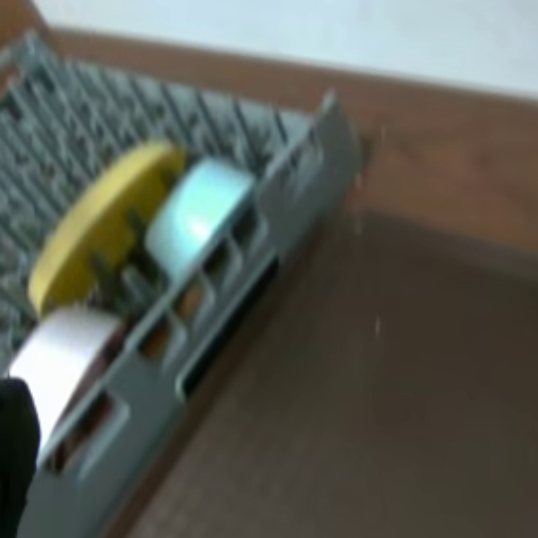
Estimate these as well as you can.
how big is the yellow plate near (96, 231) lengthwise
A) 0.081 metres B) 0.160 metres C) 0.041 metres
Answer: B
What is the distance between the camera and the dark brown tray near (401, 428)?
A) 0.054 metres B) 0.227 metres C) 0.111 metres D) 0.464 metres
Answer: D
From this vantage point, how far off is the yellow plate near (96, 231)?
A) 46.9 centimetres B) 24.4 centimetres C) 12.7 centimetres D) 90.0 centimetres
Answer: A
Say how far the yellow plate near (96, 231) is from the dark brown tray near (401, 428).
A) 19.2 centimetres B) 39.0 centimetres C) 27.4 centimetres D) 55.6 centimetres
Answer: C
